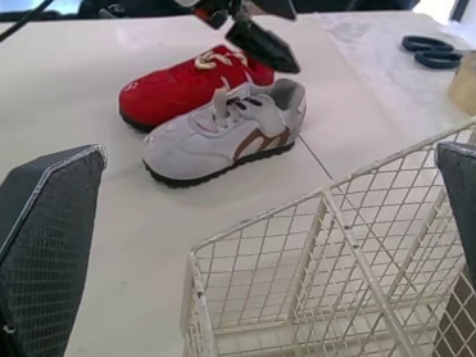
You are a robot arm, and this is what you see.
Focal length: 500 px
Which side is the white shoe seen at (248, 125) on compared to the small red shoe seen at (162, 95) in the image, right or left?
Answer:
right
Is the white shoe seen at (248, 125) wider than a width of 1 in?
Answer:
yes
